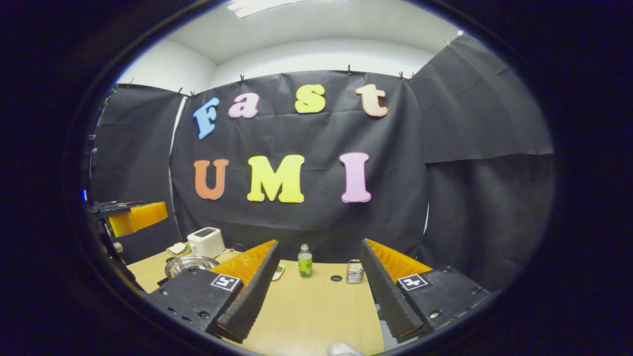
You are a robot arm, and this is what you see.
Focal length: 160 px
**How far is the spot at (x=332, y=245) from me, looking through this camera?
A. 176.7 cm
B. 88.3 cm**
B.

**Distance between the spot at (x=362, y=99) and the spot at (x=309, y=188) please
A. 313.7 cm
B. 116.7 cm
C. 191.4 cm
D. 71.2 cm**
D.

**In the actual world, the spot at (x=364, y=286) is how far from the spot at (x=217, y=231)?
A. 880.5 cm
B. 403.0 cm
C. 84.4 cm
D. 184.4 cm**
C.

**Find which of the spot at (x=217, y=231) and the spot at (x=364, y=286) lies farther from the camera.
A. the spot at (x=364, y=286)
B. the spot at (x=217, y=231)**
B.

